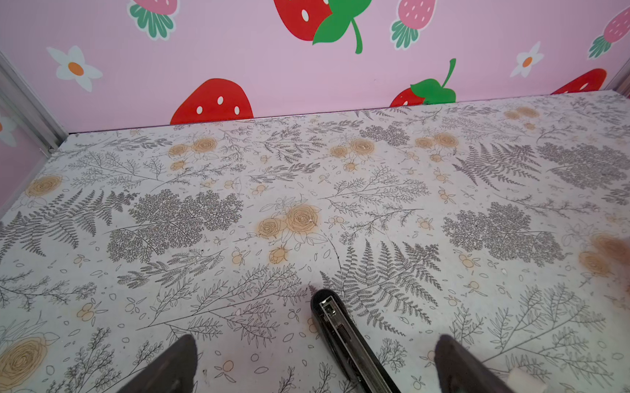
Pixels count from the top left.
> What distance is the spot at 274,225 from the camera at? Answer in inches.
11.9 inches.
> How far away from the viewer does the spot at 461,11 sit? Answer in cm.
43.8 centimeters.
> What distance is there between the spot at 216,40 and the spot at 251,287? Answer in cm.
37.5 centimeters.
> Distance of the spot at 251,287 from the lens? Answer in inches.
9.9 inches.
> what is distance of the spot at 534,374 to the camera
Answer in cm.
19.7 centimeters.
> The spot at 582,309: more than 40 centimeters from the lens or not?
No.
